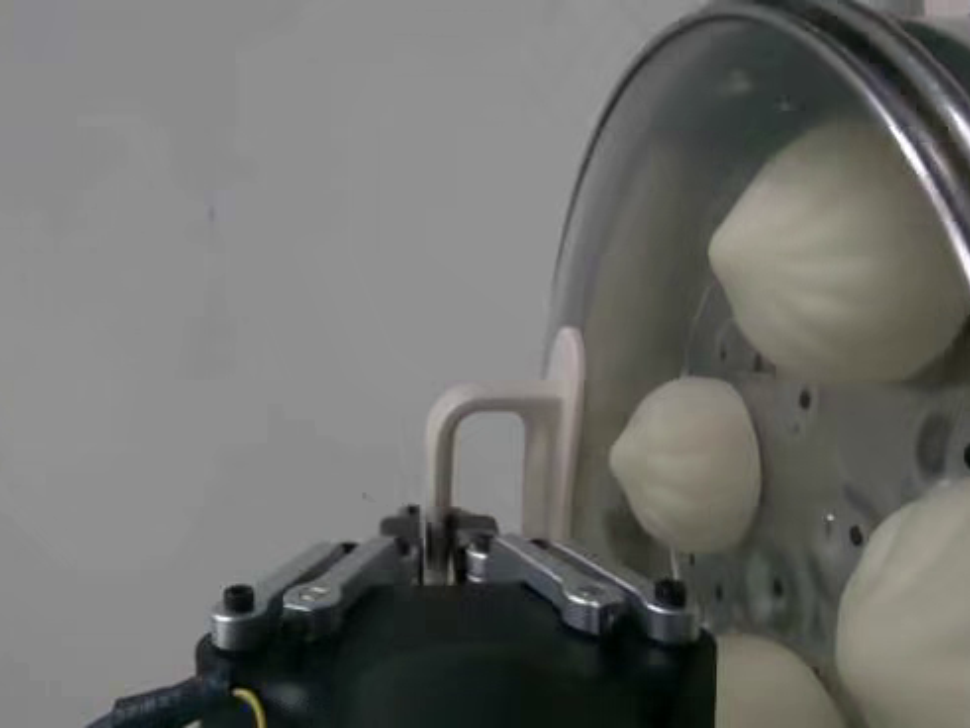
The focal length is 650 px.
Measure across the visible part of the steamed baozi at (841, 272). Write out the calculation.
Real size ≈ 8.3 cm
Edge pixels: (768, 162), (909, 374)
Apparent size = sqrt((909 - 768)^2 + (374 - 162)^2) = 255 px
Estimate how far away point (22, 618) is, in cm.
58.2
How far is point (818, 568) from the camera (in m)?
0.249
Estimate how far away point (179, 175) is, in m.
0.528
